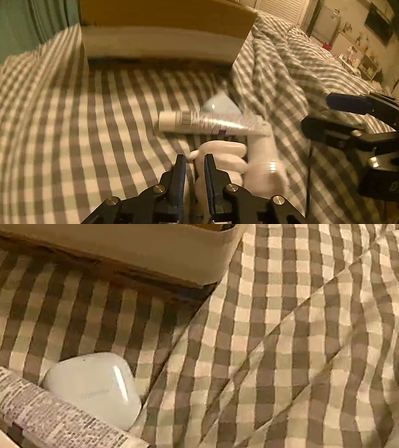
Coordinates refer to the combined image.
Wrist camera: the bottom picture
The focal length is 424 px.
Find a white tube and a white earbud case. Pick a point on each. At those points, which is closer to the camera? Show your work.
White tube: at (44, 419), depth ≈ 18.8 cm
White earbud case: at (100, 385), depth ≈ 21.5 cm
Depths: 18.8 < 21.5
Answer: white tube
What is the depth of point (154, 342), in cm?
25.0
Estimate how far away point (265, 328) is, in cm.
25.1
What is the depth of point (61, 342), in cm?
23.5
